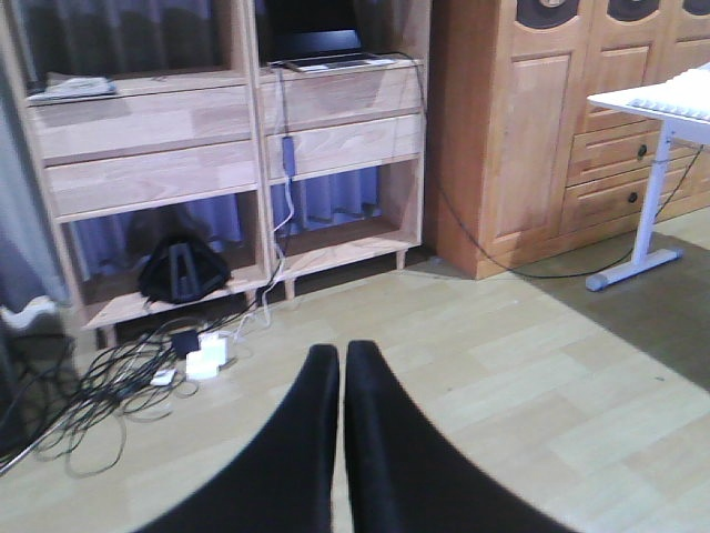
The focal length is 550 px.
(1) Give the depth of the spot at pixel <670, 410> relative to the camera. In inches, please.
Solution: about 54.9 in
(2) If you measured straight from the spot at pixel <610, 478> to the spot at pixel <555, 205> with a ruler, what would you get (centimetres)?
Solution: about 107.8 cm
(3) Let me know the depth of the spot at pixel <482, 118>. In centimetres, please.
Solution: about 176.8 cm
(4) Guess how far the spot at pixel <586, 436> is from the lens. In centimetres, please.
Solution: about 132.3 cm
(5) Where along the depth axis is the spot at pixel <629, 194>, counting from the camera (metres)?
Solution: about 2.240 m
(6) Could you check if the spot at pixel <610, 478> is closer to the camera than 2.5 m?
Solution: yes
